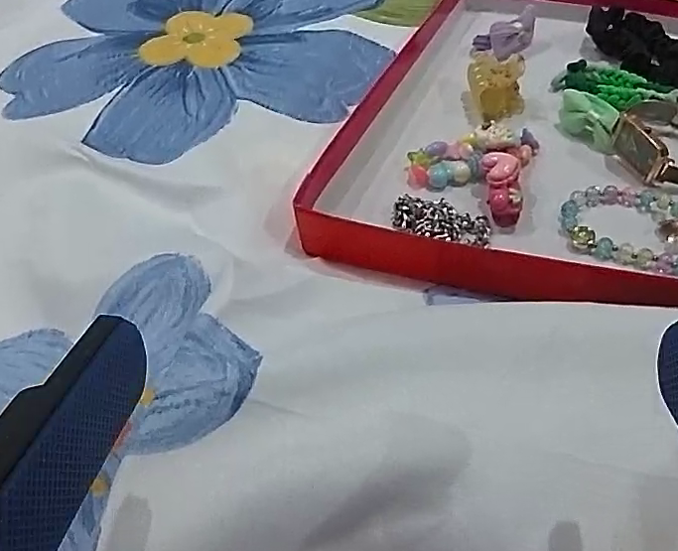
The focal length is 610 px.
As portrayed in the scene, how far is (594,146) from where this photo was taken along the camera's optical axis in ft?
0.99

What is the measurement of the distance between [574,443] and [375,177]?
17.7cm

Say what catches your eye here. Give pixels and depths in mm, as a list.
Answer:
- flowered bedsheet [333,487]: 153 mm

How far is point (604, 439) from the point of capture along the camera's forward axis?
0.514 feet

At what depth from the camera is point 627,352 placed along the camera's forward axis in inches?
6.97

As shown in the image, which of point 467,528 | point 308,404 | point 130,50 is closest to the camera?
point 467,528

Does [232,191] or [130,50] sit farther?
[130,50]

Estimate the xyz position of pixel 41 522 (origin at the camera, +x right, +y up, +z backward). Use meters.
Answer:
(-0.043, -0.038, -0.077)

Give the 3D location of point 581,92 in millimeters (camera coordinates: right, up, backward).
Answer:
(132, 97, -305)

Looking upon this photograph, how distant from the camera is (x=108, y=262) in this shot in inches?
10.07

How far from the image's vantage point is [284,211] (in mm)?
285

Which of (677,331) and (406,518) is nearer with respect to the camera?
(677,331)

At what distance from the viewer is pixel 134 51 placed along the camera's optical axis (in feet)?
1.27

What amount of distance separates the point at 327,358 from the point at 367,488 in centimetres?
4.1

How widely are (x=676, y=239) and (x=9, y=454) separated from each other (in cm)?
25.9

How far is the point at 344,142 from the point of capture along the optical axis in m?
0.29

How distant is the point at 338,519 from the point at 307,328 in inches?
2.44

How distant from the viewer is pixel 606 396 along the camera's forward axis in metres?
0.17
